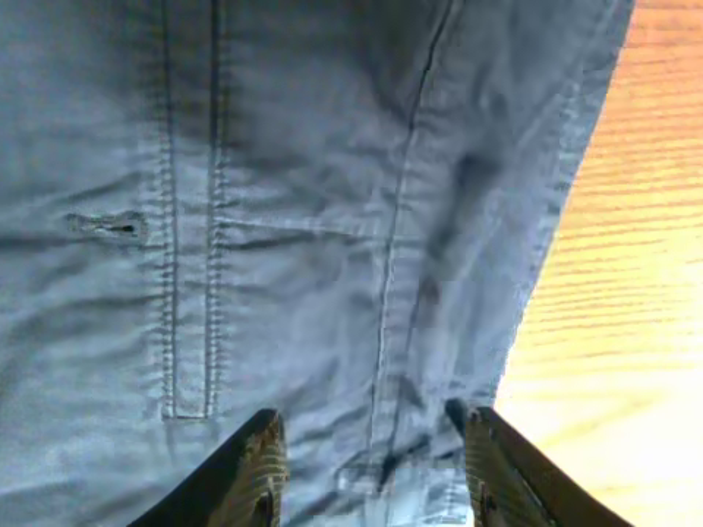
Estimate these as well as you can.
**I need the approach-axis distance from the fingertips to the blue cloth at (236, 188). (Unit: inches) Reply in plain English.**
The fingertips would come level with the blue cloth at (236, 188) after a forward move of 3.2 inches.

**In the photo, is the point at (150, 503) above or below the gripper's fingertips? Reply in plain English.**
The point at (150, 503) appears below the gripper's fingertips in the photo.

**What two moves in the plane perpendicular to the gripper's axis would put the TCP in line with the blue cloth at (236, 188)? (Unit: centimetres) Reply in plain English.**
The sideways and vertical offset from the gripper's axis to the blue cloth at (236, 188) is 4.5 centimetres left and 2.6 centimetres up.

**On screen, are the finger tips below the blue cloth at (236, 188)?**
Yes.

